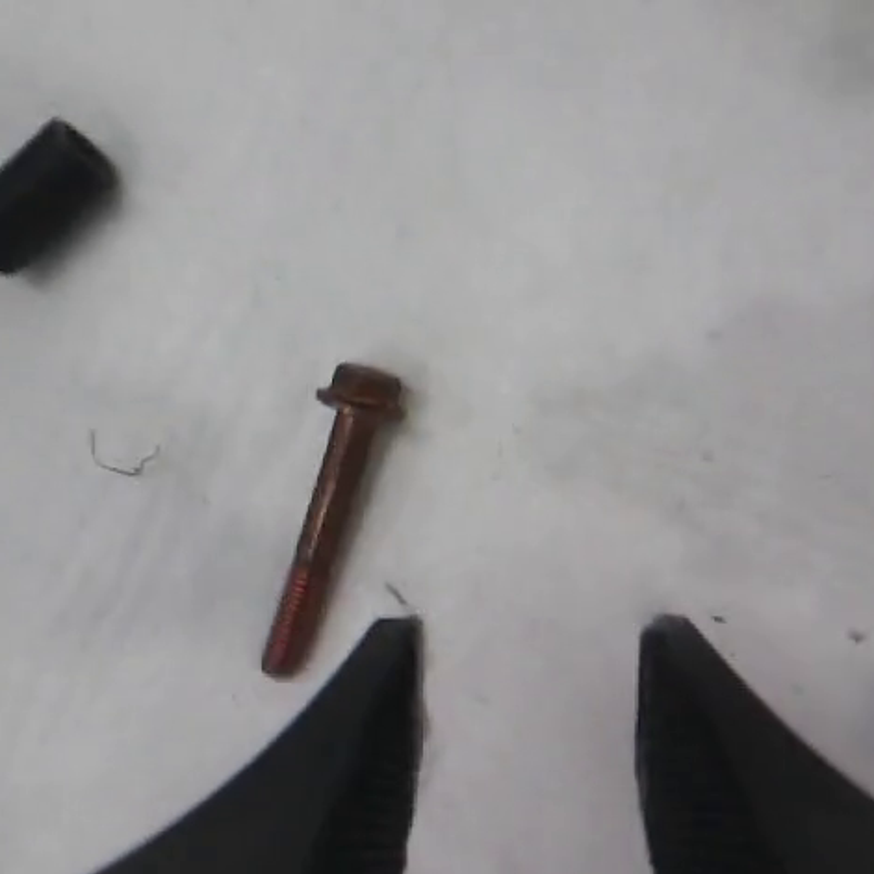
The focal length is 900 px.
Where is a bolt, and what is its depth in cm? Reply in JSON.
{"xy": [340, 513], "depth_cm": 18.7}
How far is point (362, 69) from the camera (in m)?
0.19
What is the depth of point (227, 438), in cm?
20.1
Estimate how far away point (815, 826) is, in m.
0.07
